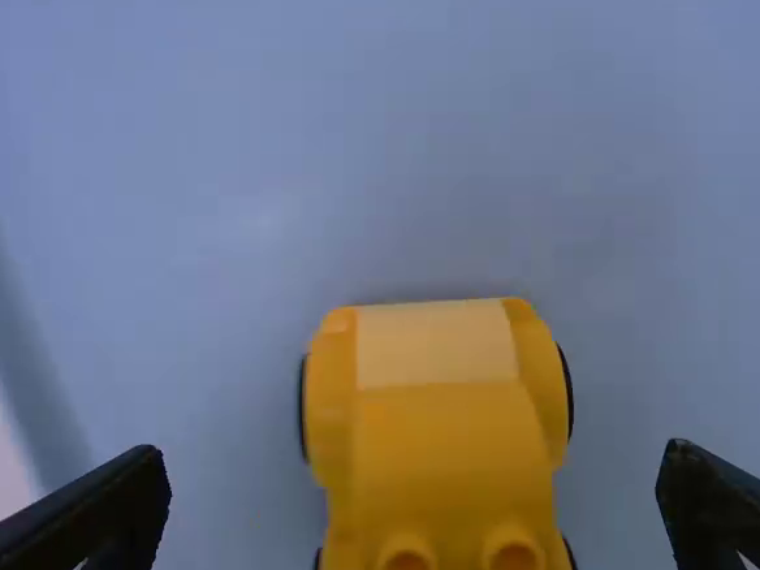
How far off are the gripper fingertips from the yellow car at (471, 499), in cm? Approx. 1.3 cm.
